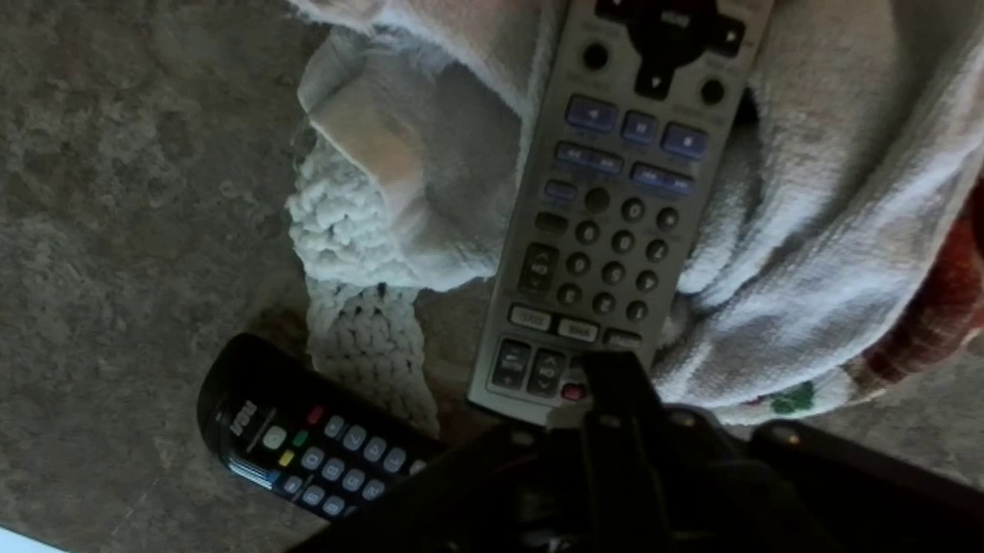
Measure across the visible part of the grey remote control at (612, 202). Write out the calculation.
Physical span ≈ 4.9 cm
Opposite edges: (523, 178), (699, 225)
Span in pixels = √((699 - 523)² + (225 - 178)²) = 182 px
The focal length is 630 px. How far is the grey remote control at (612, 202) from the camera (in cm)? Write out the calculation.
Distance from the camera = focal length × physical span / span in pixels = 630 × 4.9 / 182 = 17.0 cm
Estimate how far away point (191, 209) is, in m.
0.23
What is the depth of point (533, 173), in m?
0.17
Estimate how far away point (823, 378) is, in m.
0.20
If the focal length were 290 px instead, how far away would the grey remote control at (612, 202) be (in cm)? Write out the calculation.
Distance from the camera = focal length × physical span / span in pixels = 290 × 4.9 / 182 = 7.8 cm
